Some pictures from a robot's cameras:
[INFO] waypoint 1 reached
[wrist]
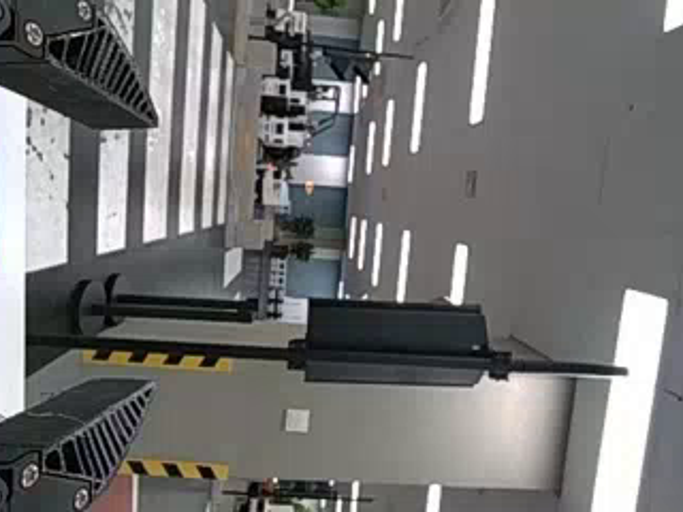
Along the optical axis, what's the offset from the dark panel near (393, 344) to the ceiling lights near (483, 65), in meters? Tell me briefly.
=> By about 2.59 m.
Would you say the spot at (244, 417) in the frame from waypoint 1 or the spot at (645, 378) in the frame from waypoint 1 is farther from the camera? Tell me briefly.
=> Probably the spot at (244, 417) in the frame from waypoint 1.
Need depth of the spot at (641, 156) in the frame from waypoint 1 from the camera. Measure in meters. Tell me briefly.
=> It's roughly 2.23 m from the lens.
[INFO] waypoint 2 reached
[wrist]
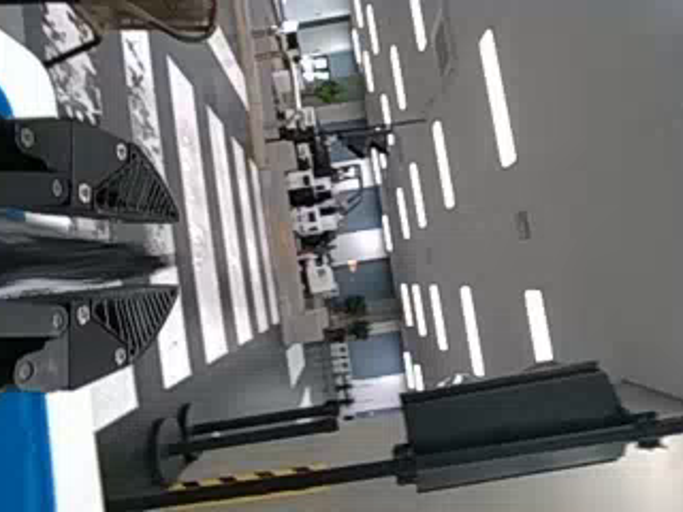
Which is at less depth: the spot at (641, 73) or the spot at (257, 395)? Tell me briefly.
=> Pretty sure it's the spot at (641, 73).
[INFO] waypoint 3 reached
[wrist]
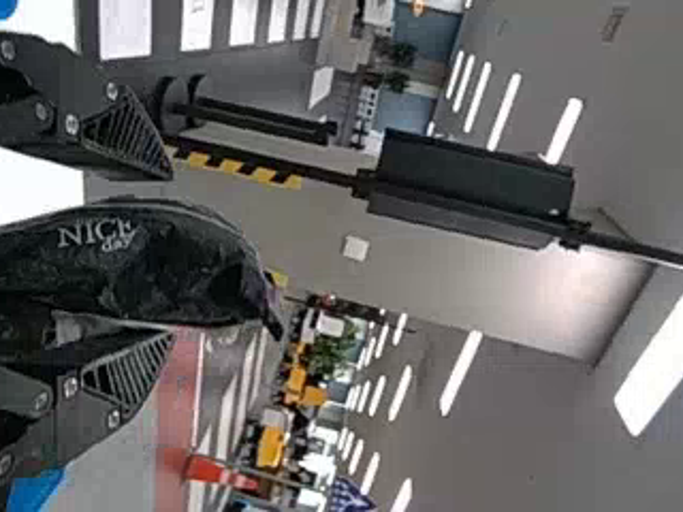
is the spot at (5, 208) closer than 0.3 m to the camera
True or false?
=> false
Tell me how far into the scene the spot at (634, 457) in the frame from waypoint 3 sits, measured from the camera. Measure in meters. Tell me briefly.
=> 2.25 m.
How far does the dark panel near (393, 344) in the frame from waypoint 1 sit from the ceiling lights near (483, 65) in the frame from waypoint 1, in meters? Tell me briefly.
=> About 3.54 m apart.
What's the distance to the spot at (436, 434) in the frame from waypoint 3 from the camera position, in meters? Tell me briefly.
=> Roughly 5.62 m.
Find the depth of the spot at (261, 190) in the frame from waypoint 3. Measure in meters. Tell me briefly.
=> Depth: 2.52 m.
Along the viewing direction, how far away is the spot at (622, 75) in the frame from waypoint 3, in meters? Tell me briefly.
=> The depth is 3.38 m.
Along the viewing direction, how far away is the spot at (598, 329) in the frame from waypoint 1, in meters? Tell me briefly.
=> I'd say 2.45 m.
